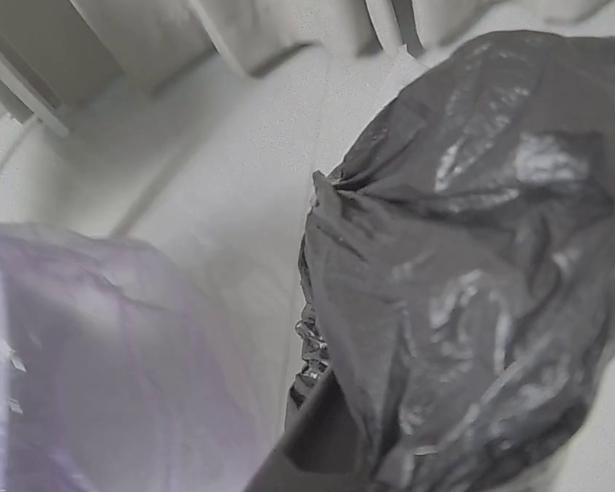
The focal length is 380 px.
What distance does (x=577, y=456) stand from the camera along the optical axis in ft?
0.781

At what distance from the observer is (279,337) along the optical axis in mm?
385

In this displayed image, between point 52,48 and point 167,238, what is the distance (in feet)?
1.550

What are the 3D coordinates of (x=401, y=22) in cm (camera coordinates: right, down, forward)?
(11.0, -27.2, 40.0)

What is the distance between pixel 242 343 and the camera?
0.400m

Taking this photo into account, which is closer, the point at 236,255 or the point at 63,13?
the point at 236,255

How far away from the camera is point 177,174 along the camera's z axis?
0.513 m

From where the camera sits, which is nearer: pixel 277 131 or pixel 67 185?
pixel 277 131

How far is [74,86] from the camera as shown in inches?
26.55

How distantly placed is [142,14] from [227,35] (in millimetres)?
173

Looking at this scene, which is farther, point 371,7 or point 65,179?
point 65,179

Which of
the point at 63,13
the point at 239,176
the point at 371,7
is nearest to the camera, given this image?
the point at 371,7

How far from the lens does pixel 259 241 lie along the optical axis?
425 millimetres

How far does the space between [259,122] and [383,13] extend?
218mm

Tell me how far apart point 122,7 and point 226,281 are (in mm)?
436

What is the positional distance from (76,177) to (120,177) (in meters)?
0.128

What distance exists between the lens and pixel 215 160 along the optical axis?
495 millimetres

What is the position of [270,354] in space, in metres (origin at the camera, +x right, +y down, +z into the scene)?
(-0.037, 0.105, 0.382)

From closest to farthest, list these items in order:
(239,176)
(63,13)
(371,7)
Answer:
(371,7), (239,176), (63,13)

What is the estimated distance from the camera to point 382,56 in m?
0.468

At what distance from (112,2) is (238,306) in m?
0.471

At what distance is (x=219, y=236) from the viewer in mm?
448

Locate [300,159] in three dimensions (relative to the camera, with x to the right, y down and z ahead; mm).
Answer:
(-10, -101, 446)
